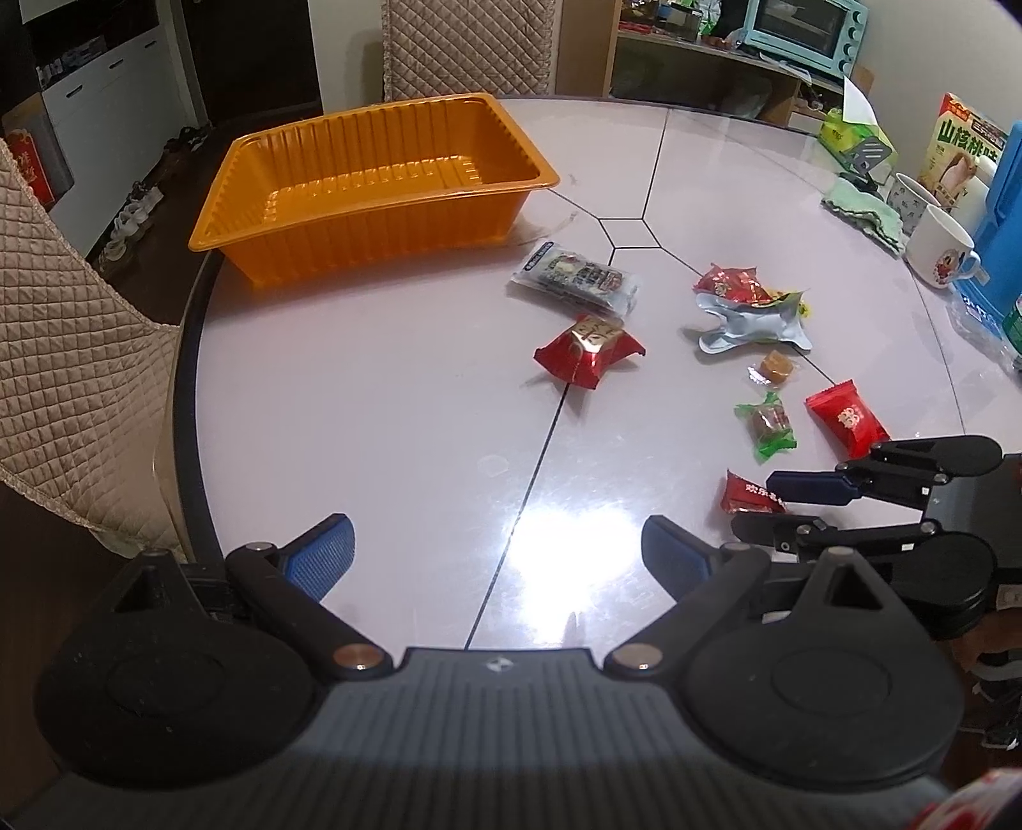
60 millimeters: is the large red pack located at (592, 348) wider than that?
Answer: no
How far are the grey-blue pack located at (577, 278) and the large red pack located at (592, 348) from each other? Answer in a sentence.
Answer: Taking depth into account, the grey-blue pack located at (577, 278) and the large red pack located at (592, 348) are 75 millimeters apart.
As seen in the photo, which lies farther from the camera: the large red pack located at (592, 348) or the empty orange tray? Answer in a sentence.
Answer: As for the large red pack located at (592, 348) and the empty orange tray, the farther away is the empty orange tray.
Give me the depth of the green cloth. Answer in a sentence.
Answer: From the lens, the green cloth is about 436 millimeters away.
